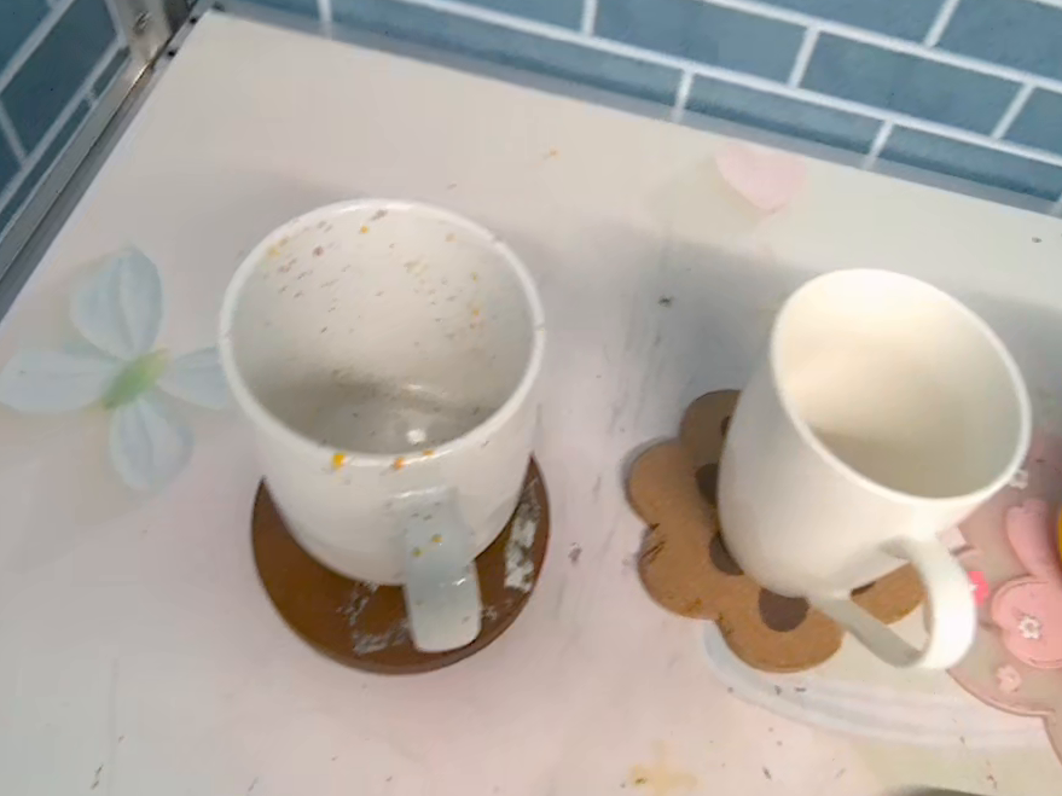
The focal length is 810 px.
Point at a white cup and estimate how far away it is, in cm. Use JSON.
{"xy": [877, 425], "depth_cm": 30.4}
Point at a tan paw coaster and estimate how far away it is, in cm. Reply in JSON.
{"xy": [781, 637], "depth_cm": 31.0}
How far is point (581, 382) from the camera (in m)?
0.359
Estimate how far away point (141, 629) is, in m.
0.277
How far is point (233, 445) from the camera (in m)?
0.317
